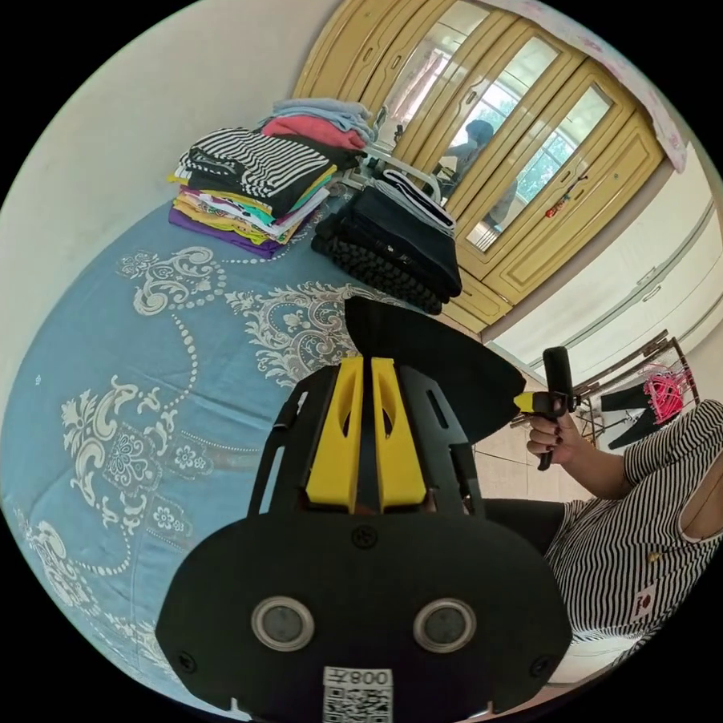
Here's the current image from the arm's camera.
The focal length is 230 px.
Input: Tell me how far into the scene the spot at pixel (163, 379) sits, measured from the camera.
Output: 32.5 centimeters
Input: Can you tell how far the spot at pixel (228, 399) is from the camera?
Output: 36.3 centimeters
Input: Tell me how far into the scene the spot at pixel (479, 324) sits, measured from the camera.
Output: 170.2 centimeters
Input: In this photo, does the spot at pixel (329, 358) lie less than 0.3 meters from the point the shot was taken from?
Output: no
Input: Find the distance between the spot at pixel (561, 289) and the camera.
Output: 111.9 centimeters
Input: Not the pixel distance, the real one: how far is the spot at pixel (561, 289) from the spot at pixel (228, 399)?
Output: 184.7 centimeters
